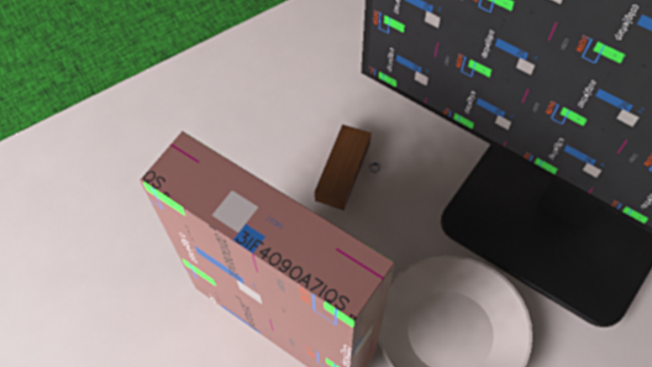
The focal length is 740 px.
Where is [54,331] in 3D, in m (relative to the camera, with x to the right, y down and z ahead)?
(-0.309, 0.170, 0.815)

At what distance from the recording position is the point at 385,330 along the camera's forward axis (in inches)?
31.36

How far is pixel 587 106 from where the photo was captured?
26.72 inches

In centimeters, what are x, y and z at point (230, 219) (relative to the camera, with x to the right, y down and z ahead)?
(-7.5, 2.8, 57.4)

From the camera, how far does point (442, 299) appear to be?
0.828m

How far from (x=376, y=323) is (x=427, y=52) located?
278mm

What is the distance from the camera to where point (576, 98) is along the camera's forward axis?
2.225ft

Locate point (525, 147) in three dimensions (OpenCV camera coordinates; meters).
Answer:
(0.204, -0.036, 0.782)

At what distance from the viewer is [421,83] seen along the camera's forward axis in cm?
80.3

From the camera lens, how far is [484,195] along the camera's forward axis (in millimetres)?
878

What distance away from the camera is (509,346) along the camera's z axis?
79.6 cm

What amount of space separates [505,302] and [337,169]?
239 mm

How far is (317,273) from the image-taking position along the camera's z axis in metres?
0.553

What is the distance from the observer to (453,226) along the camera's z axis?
86.1 centimetres
